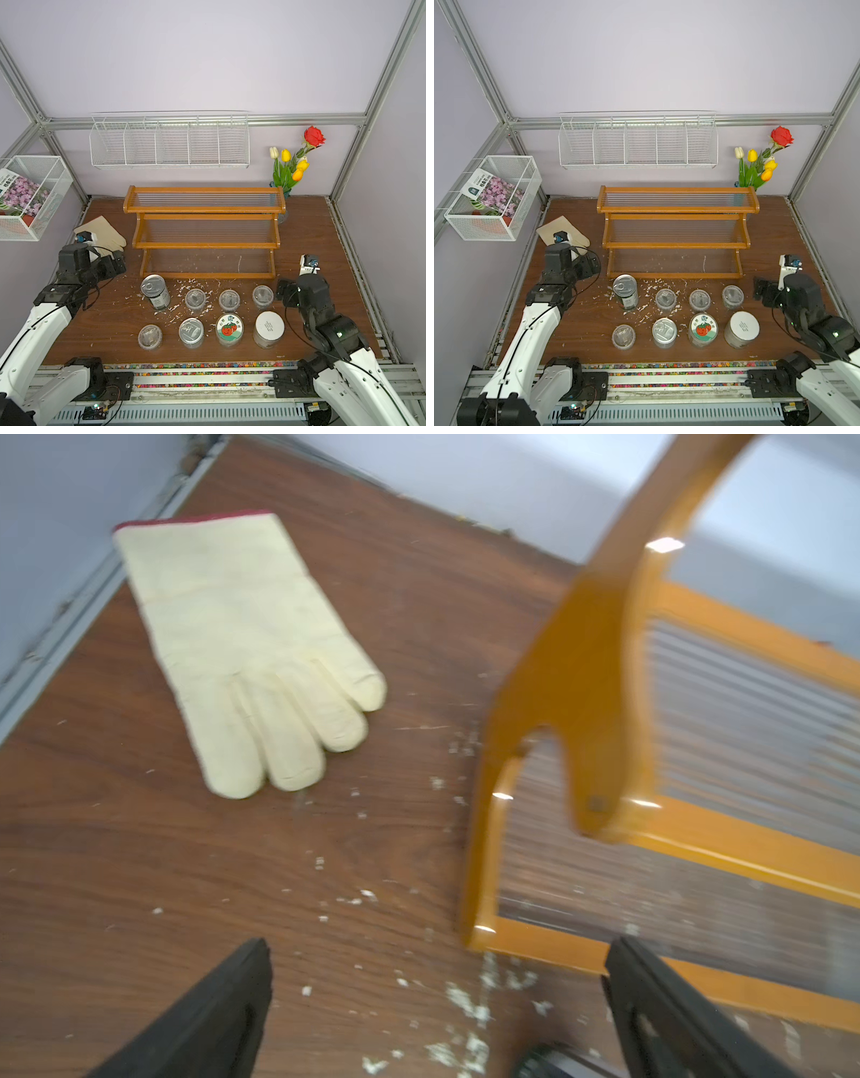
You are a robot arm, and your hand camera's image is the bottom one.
### Say the move that gets the fingers lined up with the cream glove at (249, 656).
left by 0.140m; up by 0.024m

